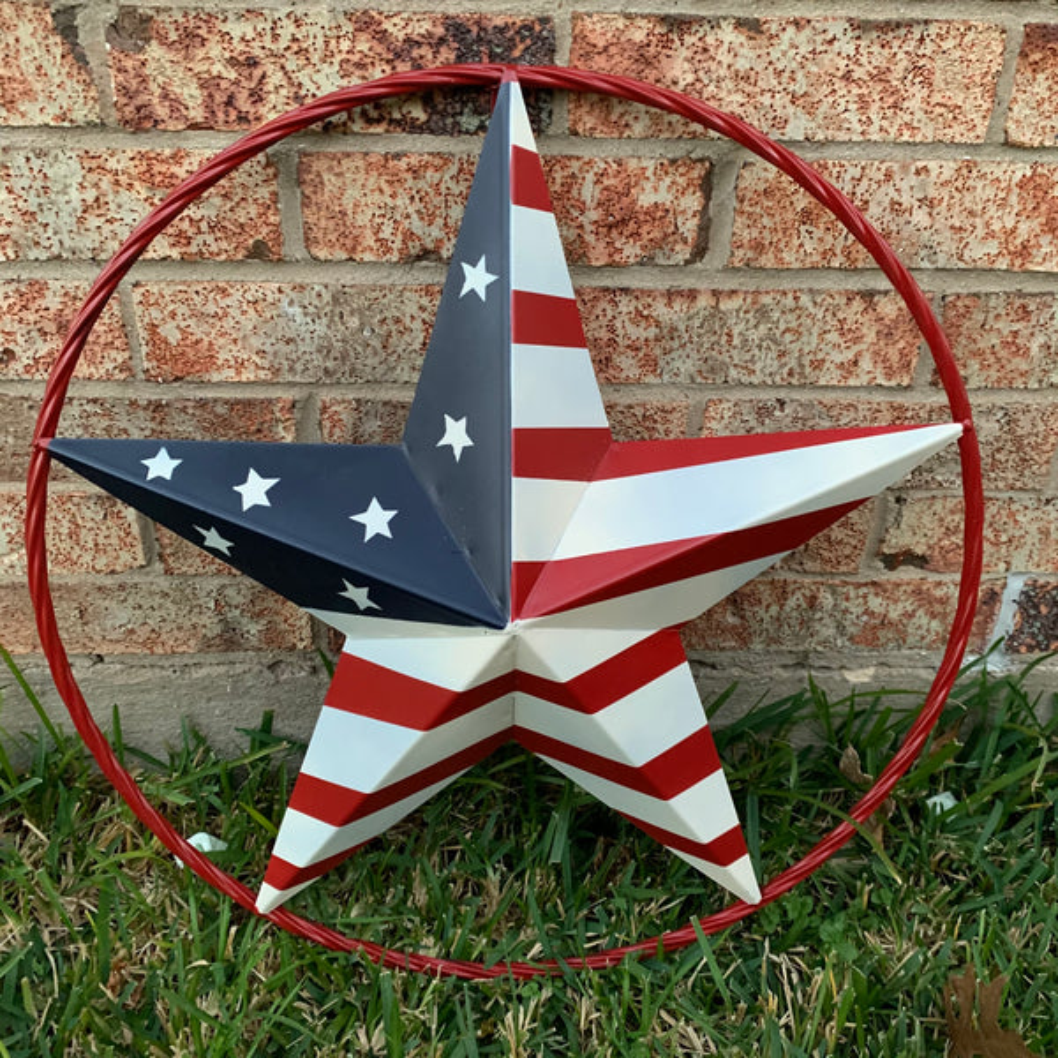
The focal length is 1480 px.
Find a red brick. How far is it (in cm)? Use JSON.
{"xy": [302, 64], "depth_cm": 71.5}
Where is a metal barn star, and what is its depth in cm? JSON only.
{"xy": [508, 552], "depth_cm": 67.8}
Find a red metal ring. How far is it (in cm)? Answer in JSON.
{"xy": [492, 80], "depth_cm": 69.0}
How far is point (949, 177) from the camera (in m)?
0.74
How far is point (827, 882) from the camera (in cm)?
80.7
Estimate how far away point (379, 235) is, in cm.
74.8
